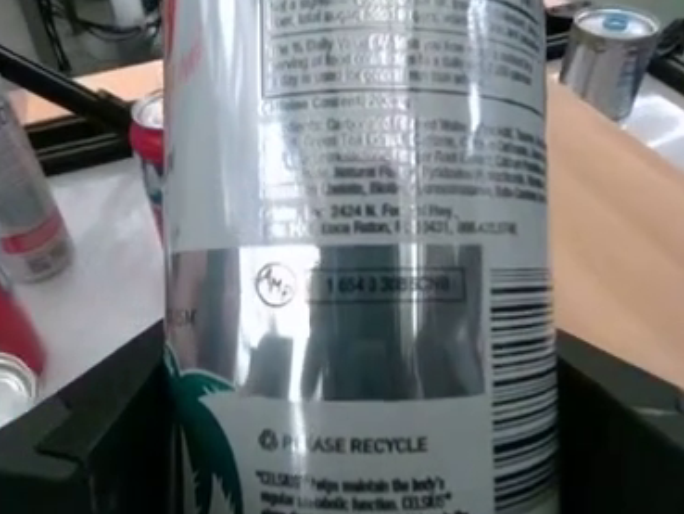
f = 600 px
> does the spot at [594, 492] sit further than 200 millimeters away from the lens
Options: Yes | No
No
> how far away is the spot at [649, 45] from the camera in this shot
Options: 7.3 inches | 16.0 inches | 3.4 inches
16.0 inches
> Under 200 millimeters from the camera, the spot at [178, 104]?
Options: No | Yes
Yes
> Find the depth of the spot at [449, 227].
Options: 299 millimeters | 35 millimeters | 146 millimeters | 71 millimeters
71 millimeters
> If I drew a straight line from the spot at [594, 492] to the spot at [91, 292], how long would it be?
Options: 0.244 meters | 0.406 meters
0.406 meters
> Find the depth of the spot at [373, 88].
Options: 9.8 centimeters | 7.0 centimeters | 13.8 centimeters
7.0 centimeters
